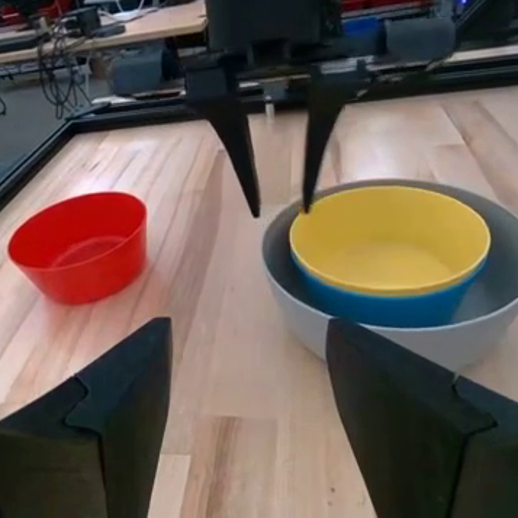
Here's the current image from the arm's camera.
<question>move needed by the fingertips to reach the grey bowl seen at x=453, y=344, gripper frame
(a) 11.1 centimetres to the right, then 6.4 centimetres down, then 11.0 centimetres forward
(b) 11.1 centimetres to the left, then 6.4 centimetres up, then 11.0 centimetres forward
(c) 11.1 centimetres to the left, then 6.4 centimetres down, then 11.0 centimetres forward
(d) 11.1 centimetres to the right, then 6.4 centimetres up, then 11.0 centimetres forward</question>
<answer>a</answer>
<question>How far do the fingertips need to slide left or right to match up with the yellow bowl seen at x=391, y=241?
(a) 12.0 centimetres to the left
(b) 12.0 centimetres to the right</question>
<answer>b</answer>
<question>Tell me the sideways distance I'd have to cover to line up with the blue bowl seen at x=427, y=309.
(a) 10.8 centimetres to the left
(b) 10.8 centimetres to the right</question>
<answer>b</answer>
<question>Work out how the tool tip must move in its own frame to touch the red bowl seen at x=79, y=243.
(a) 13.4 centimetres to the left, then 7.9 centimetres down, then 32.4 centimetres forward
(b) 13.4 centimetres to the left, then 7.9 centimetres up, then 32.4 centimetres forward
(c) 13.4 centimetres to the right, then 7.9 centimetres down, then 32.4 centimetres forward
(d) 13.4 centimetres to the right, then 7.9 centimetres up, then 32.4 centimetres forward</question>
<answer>a</answer>
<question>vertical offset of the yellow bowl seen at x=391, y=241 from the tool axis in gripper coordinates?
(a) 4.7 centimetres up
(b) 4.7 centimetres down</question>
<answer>b</answer>
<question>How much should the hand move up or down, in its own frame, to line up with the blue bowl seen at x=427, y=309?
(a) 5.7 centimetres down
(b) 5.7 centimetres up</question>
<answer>a</answer>
